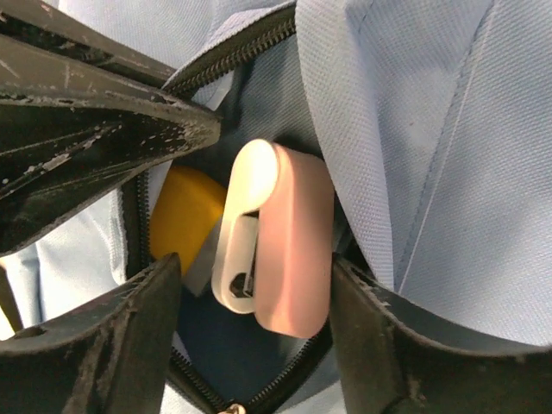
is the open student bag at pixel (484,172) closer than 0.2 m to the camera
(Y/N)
Y.
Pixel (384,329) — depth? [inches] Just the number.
3.3
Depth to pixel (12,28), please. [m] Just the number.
0.079
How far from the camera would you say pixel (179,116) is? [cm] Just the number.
10.8
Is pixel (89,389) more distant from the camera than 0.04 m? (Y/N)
Y.
